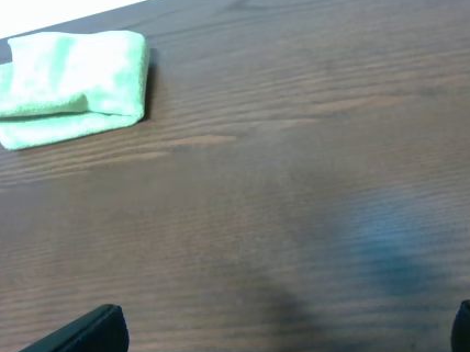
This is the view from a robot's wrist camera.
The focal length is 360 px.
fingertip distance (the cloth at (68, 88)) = 0.350 m
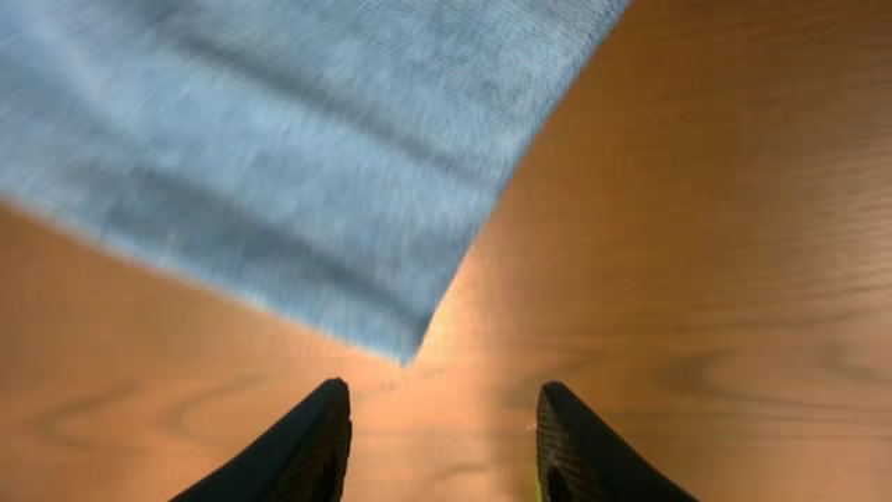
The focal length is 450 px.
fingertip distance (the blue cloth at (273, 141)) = 0.146 m
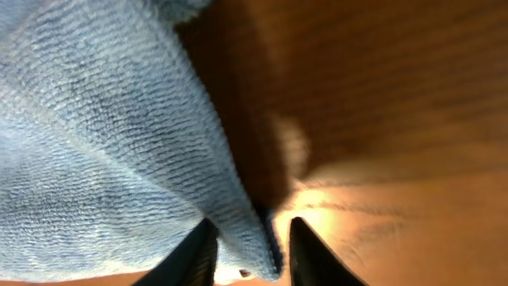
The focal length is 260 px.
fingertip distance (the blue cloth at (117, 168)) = 0.068 m
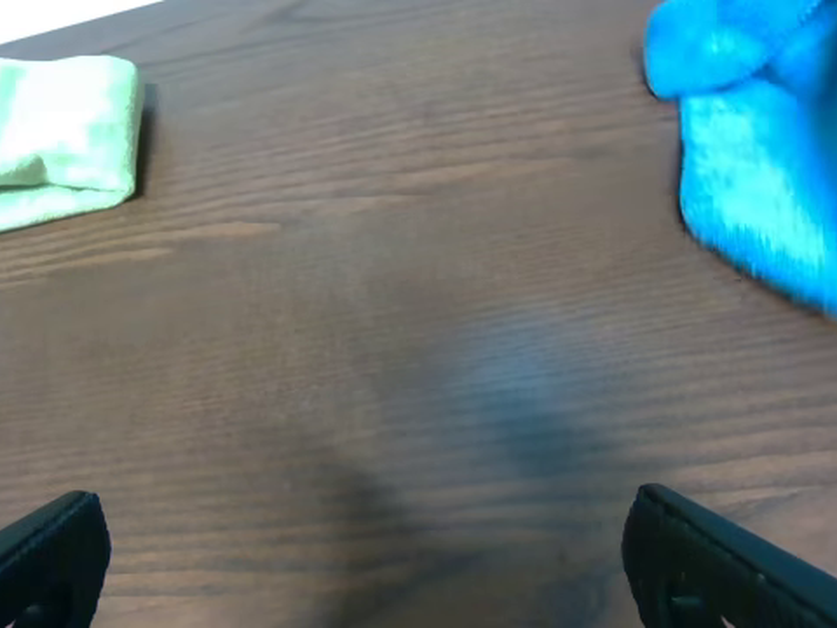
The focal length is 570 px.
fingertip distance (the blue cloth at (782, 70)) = 0.306 m
